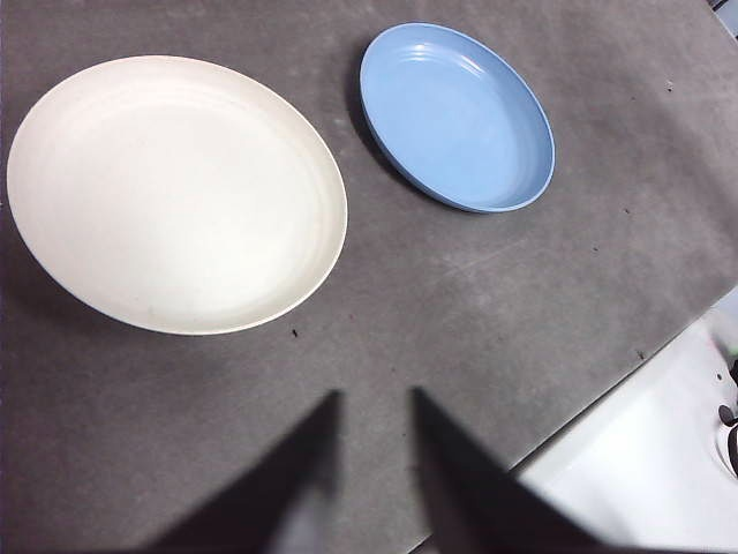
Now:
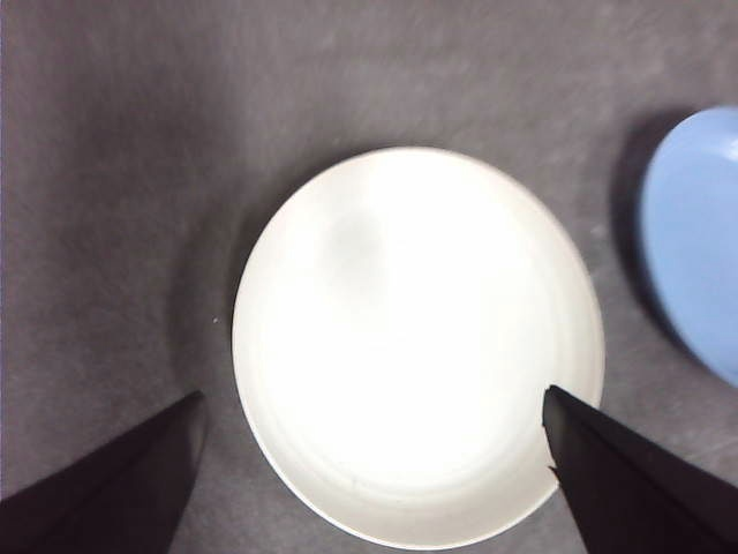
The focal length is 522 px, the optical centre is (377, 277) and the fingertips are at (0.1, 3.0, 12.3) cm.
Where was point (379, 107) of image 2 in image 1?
[130, 43]
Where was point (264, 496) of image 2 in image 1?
[69, 333]
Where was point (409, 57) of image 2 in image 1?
[152, 7]
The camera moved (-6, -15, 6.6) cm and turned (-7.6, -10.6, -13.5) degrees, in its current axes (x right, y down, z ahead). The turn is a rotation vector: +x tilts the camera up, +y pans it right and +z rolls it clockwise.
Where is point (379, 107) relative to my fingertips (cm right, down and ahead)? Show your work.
Same point in image 1: (130, 43)
Lens distortion: small
Without the rotation = (130, 43) rotated by (7.6, 10.6, 13.5) degrees = (294, -71)
Parallax in y = -71 - 107 = -178 px
Pixels from centre = -71 - 277 = -348 px
Depth = (focal length * move down - pixels from centre * move ahead) / parallax = (522 * (-15) - (-348) * 6.6) / (-178) = (-7830 - (-2296.8)) / (-178) = -5533.2 / (-178) = 31.1 cm
Right of the camera = (x - centre x) * depth / focal length = (379 - 377) * 31.1 / 522 = 0.1 cm
Down from the camera = (y - centre y) * depth / focal length = (107 - 277) * 31.1 / 522 = -10.1 cm
From the fingertips = (right, down, depth) - fingertips = (0.1, -10.1, 31.1) - (0.1, 3.0, 12.3) = (0.0, -13.1, 18.8) cm
Between the fingers? no
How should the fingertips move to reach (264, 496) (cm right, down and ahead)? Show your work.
Same point in image 1: (69, 333)
Lens distortion: small
Without the rotation = (69, 333) rotated by (7.6, 10.6, 13.5) degrees = (190, 206)
Parallax in y = 206 - 496 = -290 px
Pixels from centre = 206 - 277 = -71 px
Depth = (focal length * move down - pixels from centre * move ahead) / parallax = (522 * (-15) - (-71) * 6.6) / (-290) = (-7830 - (-468.6)) / (-290) = -7361.4 / (-290) = 25.4 cm
Right of the camera = (x - centre x) * depth / focal length = (264 - 377) * 25.4 / 522 = -5.5 cm
Down from the camera = (y - centre y) * depth / focal length = (496 - 277) * 25.4 / 522 = 10.7 cm
From the fingertips = (right, down, depth) - fingertips = (-5.5, 10.7, 25.4) - (0.1, 3.0, 12.3) = (-5.6, 7.7, 13.1) cm
Between the fingers? no
